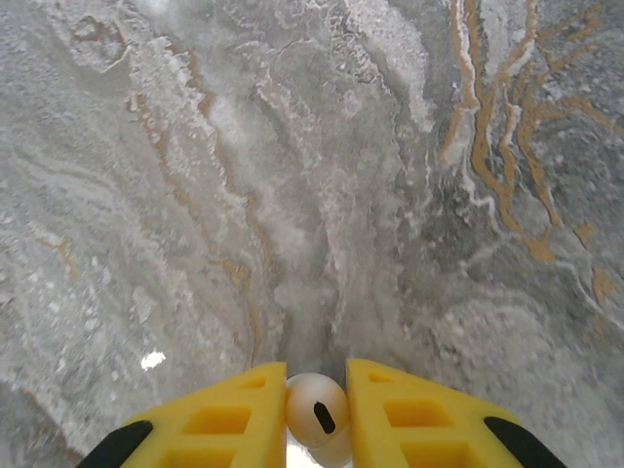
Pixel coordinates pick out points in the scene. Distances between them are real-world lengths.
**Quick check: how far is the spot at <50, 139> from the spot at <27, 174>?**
The segment joining the spot at <50, 139> and the spot at <27, 174> has a length of 1.5 cm.

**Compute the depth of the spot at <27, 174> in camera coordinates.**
The distance between the lens and the spot at <27, 174> is 12.9 cm.

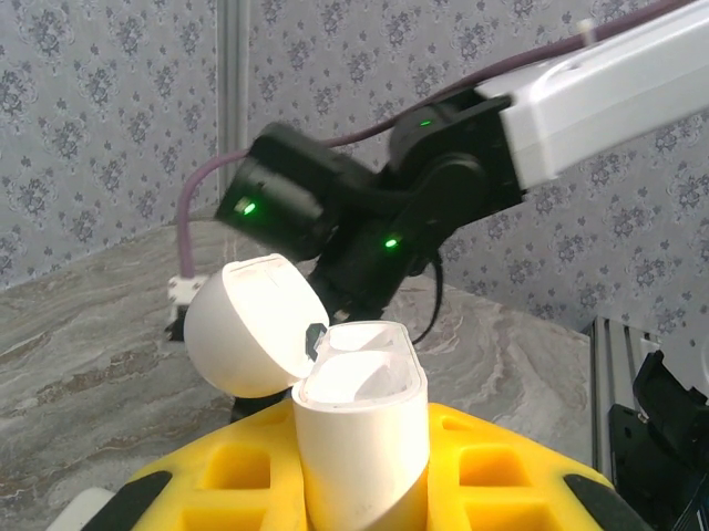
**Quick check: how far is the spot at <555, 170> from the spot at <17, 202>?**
The segment joining the spot at <555, 170> and the spot at <17, 202> has a length of 63.2 cm.

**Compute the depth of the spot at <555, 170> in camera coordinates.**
The distance between the lens and the spot at <555, 170> is 23.8 cm.

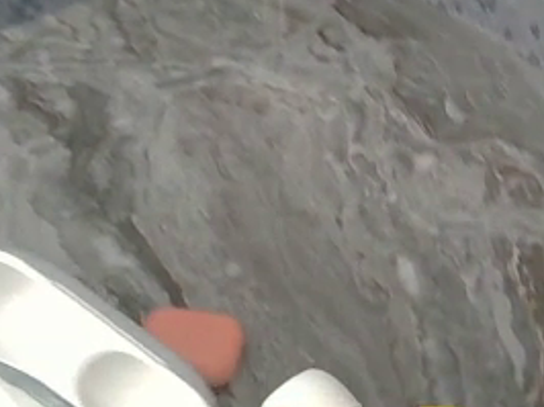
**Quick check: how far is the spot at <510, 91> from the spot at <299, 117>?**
The segment joining the spot at <510, 91> and the spot at <299, 117> has a length of 18.3 cm.

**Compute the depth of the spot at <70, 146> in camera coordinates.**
The distance between the lens and the spot at <70, 146> is 61.9 cm.

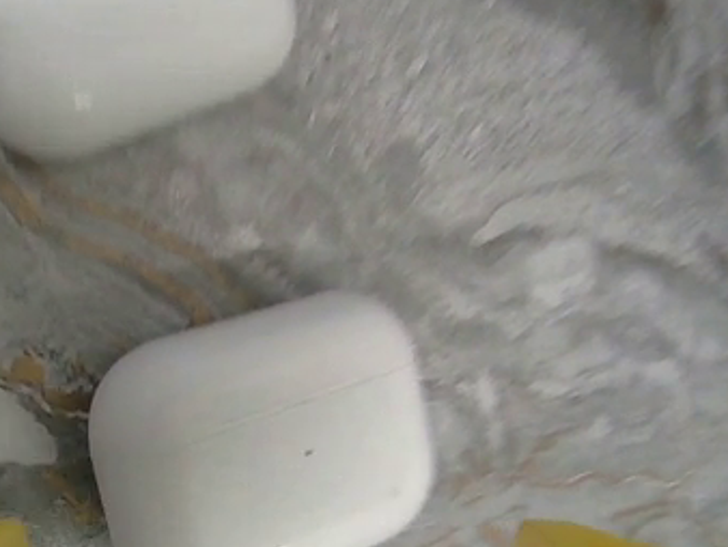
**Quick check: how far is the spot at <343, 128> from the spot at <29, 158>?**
The segment joining the spot at <343, 128> and the spot at <29, 158> has a length of 6.3 cm.

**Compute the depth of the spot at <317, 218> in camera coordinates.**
The distance between the lens and the spot at <317, 218> is 16.4 cm.

